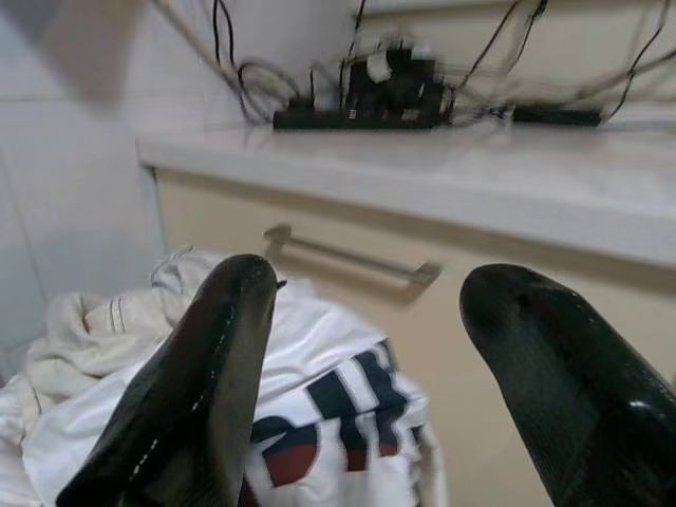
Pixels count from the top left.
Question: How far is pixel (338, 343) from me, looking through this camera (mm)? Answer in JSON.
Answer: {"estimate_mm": 254}

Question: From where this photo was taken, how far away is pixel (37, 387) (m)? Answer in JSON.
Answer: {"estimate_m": 0.284}

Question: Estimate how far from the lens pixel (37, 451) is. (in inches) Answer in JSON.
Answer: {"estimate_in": 9.2}

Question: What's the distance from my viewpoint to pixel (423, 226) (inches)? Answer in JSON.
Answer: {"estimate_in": 14.5}

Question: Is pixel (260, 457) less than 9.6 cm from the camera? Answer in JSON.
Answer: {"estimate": false}

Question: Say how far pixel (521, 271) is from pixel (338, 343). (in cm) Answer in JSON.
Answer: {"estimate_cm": 17.5}

